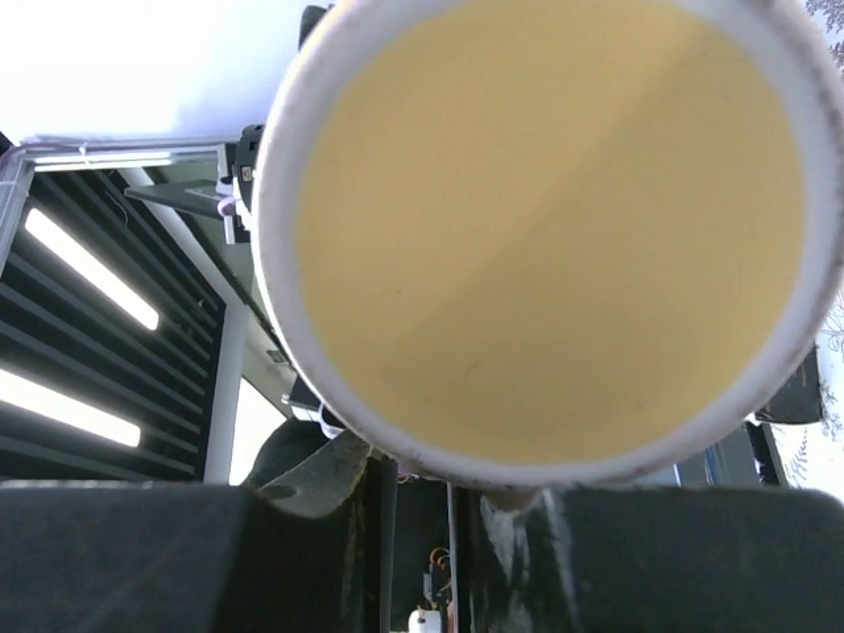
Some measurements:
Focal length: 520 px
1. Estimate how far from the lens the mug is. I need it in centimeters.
7.5
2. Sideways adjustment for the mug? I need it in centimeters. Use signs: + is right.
1.9
